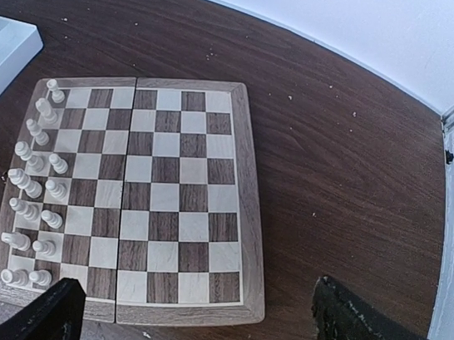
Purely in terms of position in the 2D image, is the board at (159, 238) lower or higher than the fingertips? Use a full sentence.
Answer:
The board at (159, 238) is higher in the 2D image.
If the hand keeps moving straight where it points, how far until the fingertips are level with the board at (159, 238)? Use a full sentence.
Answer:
Depth-wise, along the approach, the board at (159, 238) lies in front of the fingers by 14.4cm.
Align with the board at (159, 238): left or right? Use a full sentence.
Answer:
Relative to the gripper, the board at (159, 238) is on the left.
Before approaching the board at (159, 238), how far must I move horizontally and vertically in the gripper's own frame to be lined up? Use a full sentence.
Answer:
In the tool frame, pointing the fingers straight at the board at (159, 238) calls for a shift of 3.4cm to the left and 10.1cm down.
